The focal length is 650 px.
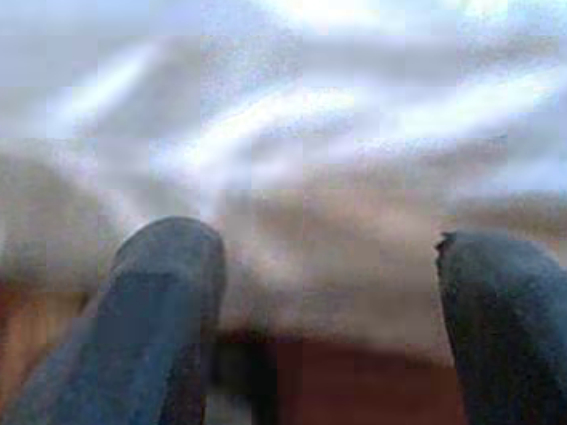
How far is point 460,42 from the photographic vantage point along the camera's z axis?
0.23 m

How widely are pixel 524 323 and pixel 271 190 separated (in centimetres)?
17.4

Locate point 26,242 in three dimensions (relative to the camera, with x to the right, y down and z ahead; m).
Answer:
(-0.104, 0.012, 0.261)

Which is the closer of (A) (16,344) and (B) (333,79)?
(B) (333,79)

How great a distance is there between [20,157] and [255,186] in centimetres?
9.0

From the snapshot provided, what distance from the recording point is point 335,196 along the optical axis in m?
0.24

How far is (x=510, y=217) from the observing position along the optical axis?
0.23m

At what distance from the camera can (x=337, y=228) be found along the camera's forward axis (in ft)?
0.80

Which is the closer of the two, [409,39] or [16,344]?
[409,39]

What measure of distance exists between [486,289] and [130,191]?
0.18 meters

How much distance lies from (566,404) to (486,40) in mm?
187

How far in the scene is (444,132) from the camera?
0.752 feet

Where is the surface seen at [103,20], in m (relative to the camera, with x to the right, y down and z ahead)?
(-0.066, -0.070, 0.234)

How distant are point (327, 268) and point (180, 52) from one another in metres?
0.10

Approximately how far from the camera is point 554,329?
6.7 centimetres

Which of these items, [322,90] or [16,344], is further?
[16,344]

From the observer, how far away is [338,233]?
0.24 meters

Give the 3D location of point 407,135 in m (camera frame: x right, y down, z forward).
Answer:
(0.044, -0.028, 0.231)

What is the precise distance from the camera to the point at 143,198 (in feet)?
0.81

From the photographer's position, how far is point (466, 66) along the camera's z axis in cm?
22.6

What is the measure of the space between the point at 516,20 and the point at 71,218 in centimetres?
18.2
